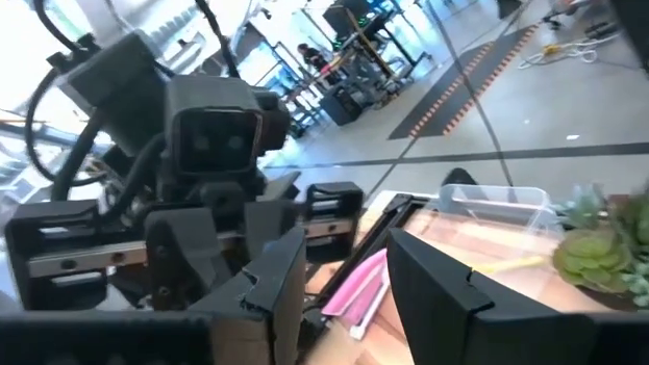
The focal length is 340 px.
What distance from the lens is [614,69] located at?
1.94 meters

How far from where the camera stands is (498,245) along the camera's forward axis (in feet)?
1.70

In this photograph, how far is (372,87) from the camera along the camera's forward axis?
4.76 metres

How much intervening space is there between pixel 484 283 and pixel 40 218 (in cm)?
18.1

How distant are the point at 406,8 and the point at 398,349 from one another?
4.95m

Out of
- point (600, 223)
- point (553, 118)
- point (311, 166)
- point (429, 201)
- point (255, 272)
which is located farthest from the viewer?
point (311, 166)

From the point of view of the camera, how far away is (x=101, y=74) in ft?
0.67

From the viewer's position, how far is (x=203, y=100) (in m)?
0.17

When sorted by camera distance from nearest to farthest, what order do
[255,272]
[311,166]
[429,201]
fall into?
[255,272], [429,201], [311,166]

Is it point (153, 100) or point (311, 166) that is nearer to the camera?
point (153, 100)

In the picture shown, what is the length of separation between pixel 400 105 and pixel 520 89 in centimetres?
168.4

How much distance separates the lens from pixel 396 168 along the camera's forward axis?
9.702ft

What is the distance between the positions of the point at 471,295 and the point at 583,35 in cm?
309.9

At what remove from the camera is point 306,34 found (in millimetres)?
4865

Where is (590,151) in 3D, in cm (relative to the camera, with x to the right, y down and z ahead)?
(127.2, -15.0, 162.9)

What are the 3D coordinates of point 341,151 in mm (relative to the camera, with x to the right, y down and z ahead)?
(213, -403, 4378)

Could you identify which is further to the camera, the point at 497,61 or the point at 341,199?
the point at 497,61

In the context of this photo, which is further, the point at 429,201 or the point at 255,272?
the point at 429,201

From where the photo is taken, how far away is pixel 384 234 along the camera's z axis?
744 mm

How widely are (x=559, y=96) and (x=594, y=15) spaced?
948 mm

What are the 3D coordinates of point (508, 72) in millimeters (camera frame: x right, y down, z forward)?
(1511, -905, 2782)

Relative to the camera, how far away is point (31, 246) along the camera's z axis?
0.15m

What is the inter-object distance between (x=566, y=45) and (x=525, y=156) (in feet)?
3.79
